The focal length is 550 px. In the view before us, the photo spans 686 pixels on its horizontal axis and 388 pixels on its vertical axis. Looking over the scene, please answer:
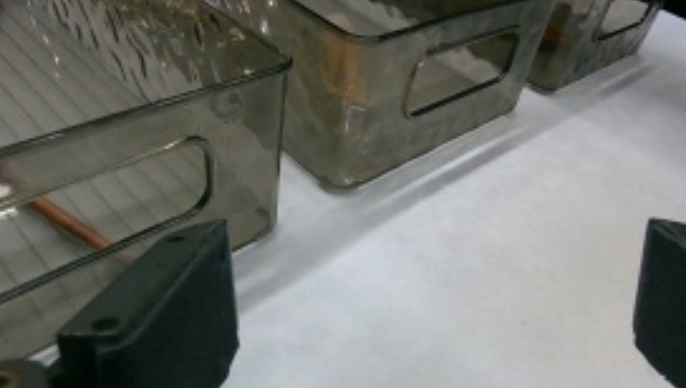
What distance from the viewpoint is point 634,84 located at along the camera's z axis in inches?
15.15

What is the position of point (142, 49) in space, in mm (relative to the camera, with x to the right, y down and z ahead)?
(-92, -67, 262)

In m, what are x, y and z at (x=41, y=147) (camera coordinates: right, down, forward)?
(-0.071, -0.011, 0.136)

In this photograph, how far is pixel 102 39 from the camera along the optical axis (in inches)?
11.52

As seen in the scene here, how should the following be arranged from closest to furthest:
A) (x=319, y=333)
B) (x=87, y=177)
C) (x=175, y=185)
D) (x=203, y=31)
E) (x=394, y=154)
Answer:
(x=87, y=177), (x=319, y=333), (x=203, y=31), (x=175, y=185), (x=394, y=154)

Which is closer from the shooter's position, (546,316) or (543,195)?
(546,316)

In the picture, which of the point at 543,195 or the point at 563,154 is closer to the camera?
the point at 543,195

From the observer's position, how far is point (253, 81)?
171 millimetres

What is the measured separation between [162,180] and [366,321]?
108mm

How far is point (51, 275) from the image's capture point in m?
0.160

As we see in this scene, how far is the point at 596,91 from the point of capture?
36.5 cm

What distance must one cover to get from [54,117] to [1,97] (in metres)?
0.030

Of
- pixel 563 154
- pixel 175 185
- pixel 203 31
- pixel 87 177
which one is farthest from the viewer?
pixel 563 154

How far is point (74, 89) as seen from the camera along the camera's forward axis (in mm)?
285

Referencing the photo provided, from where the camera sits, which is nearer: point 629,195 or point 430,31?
point 430,31

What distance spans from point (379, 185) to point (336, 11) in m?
0.195

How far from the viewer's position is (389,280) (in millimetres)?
214

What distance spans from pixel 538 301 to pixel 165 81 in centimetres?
19.0

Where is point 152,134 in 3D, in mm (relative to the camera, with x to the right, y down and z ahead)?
(-52, -16, 156)

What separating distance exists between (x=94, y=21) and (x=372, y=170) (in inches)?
6.43

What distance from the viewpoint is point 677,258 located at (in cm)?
8.1

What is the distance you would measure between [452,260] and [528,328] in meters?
0.042

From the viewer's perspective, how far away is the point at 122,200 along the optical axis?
0.749 feet
